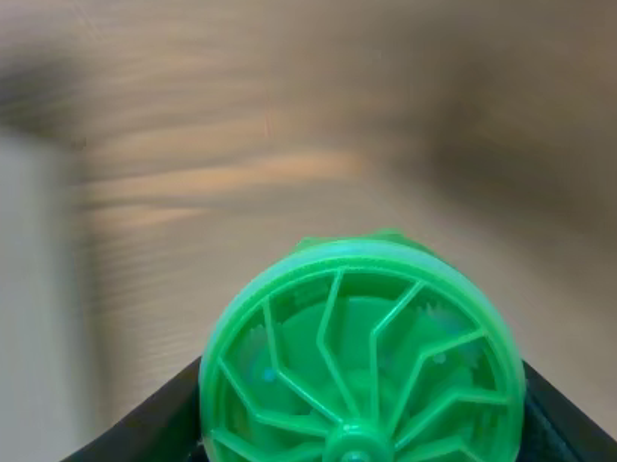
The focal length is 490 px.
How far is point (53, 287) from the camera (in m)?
0.260
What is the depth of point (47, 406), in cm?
25.2
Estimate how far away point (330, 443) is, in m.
0.066
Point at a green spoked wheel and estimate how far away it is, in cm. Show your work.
Location: (363, 382)
Edge pixels: (204, 360), (517, 360)
Span in the image = 517 - 204 = 313 px
Actual span ≈ 4.6 cm
Distance = focal length × actual span / span in the image = 490 × 4.6 / 313 = 7.2 cm
